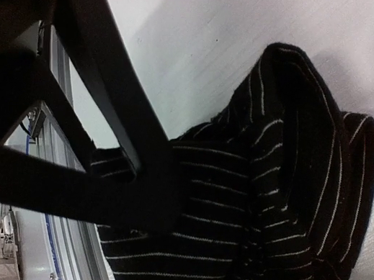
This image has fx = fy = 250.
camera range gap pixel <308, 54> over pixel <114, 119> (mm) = 23
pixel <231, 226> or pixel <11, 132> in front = pixel <231, 226>
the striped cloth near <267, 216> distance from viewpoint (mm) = 63
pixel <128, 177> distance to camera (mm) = 67
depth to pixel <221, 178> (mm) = 64
